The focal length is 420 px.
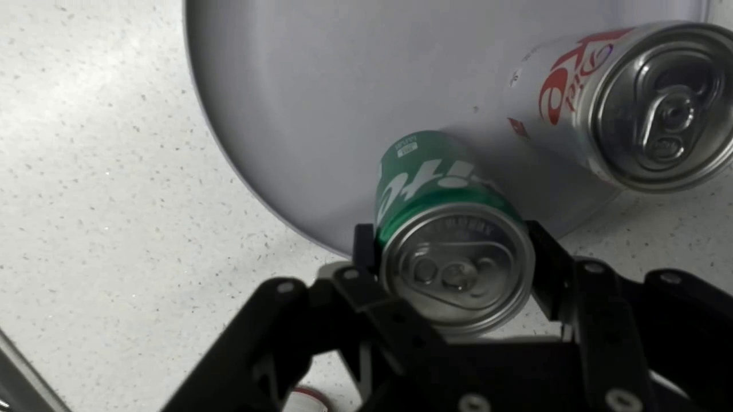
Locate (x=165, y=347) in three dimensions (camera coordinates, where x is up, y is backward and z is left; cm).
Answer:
(-10.2, -30.5, 14.8)

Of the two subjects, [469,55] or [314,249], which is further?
[314,249]

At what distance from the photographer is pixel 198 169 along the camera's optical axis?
0.260 meters

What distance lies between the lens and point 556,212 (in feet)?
0.808

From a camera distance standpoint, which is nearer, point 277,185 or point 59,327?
point 277,185

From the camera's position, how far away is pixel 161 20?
235 mm

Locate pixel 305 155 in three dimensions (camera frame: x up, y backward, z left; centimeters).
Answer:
(3.0, -25.0, 3.8)

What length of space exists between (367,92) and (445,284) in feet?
0.433

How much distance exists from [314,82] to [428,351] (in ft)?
0.613

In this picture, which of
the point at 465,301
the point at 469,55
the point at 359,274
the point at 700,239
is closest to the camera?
the point at 359,274

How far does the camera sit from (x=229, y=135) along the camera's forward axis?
245 millimetres

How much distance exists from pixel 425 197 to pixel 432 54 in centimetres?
11.7

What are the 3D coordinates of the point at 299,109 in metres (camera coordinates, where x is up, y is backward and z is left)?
(0.056, -0.242, 0.040)

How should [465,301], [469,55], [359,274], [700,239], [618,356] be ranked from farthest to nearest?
[700,239], [469,55], [465,301], [359,274], [618,356]

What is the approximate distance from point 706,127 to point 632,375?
9.4 centimetres

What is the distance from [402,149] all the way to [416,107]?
0.154ft

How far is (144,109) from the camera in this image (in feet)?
0.822

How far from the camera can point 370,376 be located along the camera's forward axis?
0.348 feet

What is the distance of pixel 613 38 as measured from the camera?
140 mm

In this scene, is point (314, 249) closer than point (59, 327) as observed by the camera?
Yes

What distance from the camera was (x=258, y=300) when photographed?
0.366ft

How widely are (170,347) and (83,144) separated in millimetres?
151

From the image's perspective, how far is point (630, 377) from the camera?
76 millimetres
